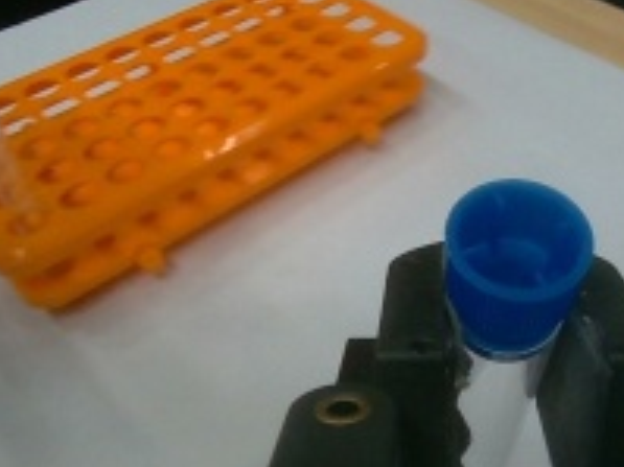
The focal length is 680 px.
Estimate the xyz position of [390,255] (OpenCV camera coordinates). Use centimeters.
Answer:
(3.9, 1.1, 33.3)

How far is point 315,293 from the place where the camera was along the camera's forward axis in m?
0.32

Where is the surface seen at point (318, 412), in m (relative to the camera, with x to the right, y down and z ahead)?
(0.001, 0.018, 0.070)

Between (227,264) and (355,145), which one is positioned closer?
(227,264)

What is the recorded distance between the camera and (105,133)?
13.67 inches

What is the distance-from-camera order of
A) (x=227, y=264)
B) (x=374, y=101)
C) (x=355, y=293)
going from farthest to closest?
(x=374, y=101), (x=227, y=264), (x=355, y=293)

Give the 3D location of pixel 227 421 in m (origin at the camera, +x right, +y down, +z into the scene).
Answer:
(-0.033, 0.076, 0.282)

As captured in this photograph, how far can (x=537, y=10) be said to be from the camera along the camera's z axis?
1.676 feet

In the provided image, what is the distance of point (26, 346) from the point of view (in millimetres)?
325

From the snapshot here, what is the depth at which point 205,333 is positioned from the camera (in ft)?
1.03

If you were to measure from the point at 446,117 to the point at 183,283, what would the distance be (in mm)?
180

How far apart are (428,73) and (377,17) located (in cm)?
5.7

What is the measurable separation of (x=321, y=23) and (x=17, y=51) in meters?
0.23

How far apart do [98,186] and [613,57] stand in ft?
1.15

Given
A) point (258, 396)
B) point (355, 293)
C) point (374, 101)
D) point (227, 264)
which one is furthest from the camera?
point (374, 101)

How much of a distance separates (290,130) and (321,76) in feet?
0.15

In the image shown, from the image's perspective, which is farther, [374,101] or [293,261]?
[374,101]

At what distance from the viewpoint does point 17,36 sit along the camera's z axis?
1.703ft

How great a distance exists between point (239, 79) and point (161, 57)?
5.0 cm

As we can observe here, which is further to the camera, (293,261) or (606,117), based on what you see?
(606,117)

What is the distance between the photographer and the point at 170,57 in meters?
0.40

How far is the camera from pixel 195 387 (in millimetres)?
296

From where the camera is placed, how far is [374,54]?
1.214 feet
